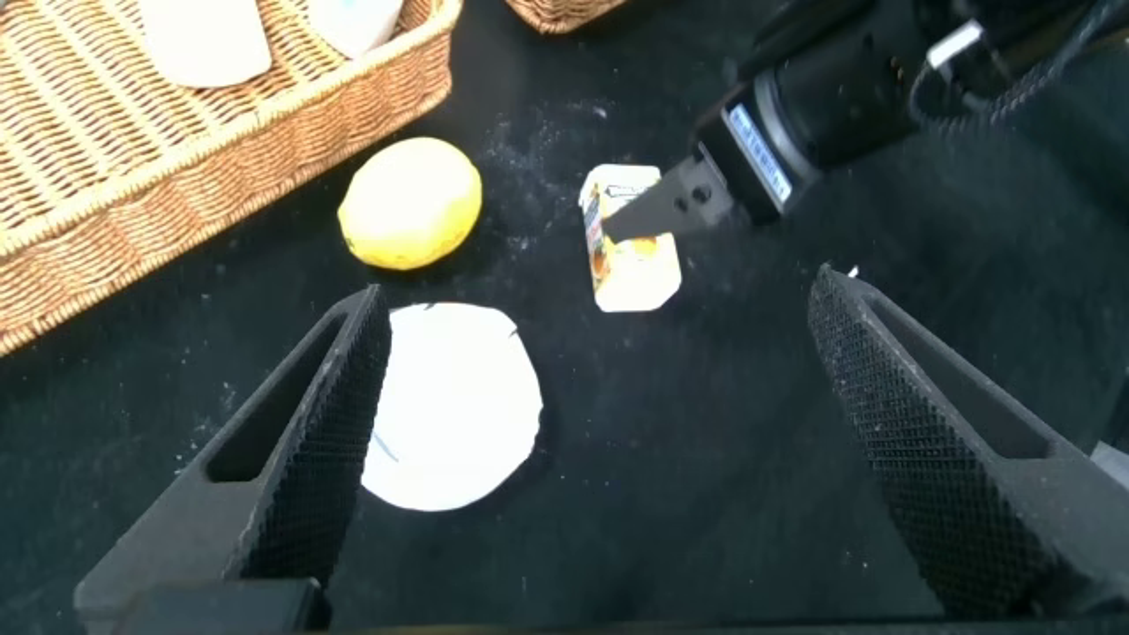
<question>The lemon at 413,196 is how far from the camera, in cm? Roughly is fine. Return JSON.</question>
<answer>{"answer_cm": 29}</answer>
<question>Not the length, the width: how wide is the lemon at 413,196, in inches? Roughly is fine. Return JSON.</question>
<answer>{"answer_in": 3}</answer>
